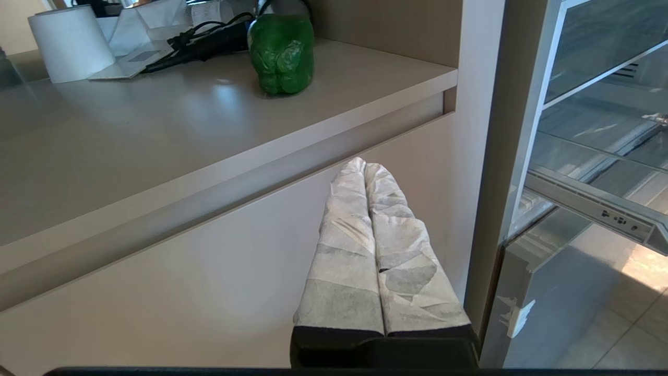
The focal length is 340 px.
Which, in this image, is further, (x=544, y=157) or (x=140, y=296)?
(x=544, y=157)

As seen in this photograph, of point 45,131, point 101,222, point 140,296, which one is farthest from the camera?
point 45,131

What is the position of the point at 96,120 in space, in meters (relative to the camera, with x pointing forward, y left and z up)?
(0.397, 0.273, 0.080)

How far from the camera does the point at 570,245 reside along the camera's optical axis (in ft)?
1.924

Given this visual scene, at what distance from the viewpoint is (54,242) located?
9.01 inches

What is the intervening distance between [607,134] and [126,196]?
2.924ft

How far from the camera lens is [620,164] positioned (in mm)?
649

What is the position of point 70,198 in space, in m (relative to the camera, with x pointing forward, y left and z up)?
(0.256, 0.195, -0.006)

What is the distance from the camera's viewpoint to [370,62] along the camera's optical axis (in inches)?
16.91

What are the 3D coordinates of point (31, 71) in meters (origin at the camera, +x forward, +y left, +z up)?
(0.688, 0.600, 0.238)

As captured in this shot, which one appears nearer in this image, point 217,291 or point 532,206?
point 217,291

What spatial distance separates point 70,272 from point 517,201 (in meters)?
0.594

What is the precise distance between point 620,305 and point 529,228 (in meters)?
0.841

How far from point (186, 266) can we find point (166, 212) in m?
0.053

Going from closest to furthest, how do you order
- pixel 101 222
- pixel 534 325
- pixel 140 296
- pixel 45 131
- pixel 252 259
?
pixel 101 222 → pixel 140 296 → pixel 252 259 → pixel 45 131 → pixel 534 325

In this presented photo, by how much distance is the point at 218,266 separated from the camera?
314 millimetres

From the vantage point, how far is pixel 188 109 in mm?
382

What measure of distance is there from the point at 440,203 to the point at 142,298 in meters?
0.369

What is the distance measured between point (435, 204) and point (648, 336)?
3.640ft

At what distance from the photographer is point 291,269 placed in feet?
1.208

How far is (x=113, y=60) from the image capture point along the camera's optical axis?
0.609m

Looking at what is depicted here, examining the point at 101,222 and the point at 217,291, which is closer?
the point at 101,222

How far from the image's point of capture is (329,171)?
33.6 centimetres
